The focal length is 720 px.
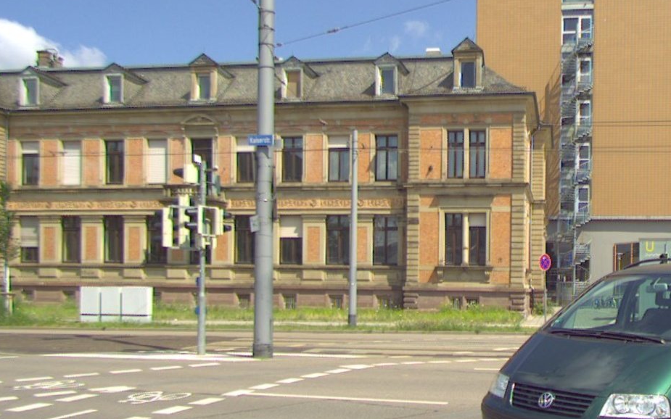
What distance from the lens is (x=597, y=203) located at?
60.1 meters

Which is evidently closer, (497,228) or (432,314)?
(432,314)

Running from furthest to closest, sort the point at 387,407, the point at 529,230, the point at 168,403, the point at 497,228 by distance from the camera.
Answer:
the point at 529,230 → the point at 497,228 → the point at 168,403 → the point at 387,407

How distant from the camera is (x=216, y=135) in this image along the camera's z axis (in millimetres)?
41222

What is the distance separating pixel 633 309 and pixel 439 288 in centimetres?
2896

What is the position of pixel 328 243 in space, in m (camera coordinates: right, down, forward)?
(-0.30, 1.82, 39.46)

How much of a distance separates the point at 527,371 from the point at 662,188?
195 ft

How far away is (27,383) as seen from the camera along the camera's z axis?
11.7 metres

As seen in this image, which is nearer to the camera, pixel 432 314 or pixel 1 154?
pixel 432 314

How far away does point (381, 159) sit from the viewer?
44833mm

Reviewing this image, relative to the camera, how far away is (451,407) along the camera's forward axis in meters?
8.34

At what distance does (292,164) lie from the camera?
40.1m

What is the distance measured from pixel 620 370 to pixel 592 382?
217mm

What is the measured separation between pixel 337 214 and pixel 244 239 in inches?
211

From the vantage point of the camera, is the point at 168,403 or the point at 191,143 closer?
the point at 168,403

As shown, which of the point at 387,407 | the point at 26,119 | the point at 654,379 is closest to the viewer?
the point at 654,379

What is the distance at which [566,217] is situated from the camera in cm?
6084

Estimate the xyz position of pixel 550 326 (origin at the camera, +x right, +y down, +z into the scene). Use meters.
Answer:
(1.90, 0.98, 6.10)

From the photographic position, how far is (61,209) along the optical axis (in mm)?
43723

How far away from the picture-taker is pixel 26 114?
147ft

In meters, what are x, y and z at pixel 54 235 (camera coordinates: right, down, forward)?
(-15.47, 1.55, 43.69)

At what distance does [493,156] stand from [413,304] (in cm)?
819

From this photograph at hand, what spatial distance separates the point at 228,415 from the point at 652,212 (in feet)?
189
